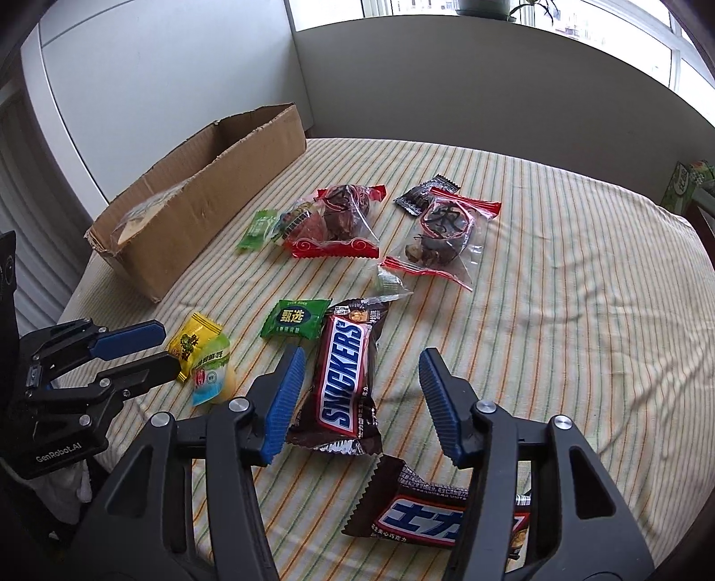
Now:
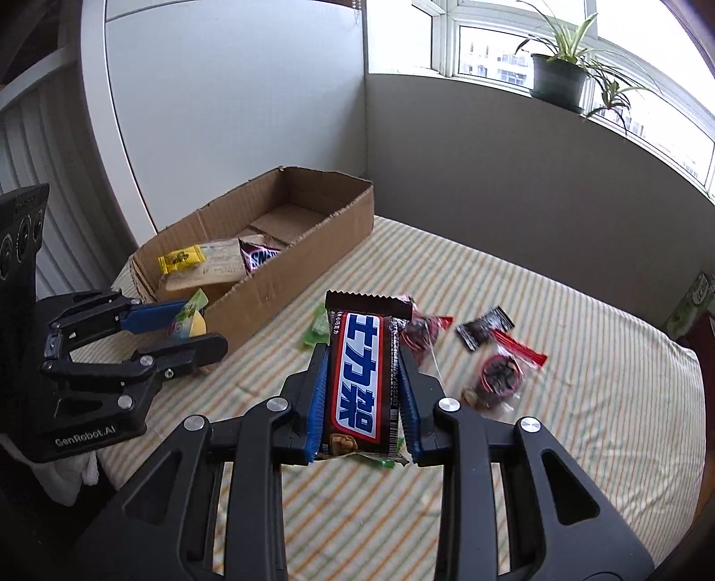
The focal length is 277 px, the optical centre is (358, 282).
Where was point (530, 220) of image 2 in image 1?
[484, 132]
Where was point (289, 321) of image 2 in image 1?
[228, 236]
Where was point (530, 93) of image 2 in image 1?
[457, 12]
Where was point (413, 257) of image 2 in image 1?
[346, 157]
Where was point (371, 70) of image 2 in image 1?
[298, 28]
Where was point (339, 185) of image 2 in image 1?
[268, 117]
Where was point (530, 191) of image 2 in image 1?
[477, 103]
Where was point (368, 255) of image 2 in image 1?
[301, 167]
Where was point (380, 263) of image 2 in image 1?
[314, 170]
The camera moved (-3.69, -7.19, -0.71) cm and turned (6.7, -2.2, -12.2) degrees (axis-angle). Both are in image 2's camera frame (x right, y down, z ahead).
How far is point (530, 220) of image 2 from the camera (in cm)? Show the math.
Match in image 1: (484, 132)
Lens distortion: too large to triangulate
Depth ≈ 58.9 cm
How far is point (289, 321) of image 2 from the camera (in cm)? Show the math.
Match in image 1: (228, 236)
Lens distortion: too large to triangulate
Depth ≈ 24.1 cm
